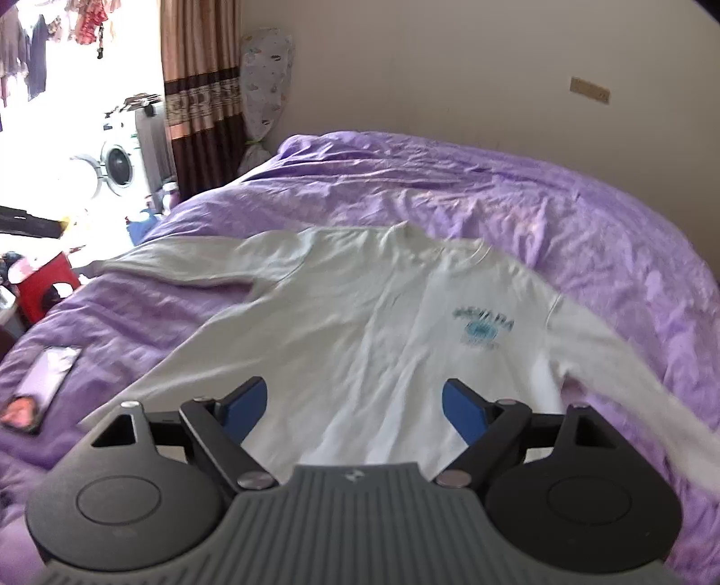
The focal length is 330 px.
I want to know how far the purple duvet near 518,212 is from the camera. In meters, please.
0.798
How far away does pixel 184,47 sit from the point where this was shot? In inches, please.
46.6
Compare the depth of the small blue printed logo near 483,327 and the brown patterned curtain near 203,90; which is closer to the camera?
small blue printed logo
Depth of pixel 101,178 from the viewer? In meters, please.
1.854
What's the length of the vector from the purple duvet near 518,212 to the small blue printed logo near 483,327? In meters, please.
0.479
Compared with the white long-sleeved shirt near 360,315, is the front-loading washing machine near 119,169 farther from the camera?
yes
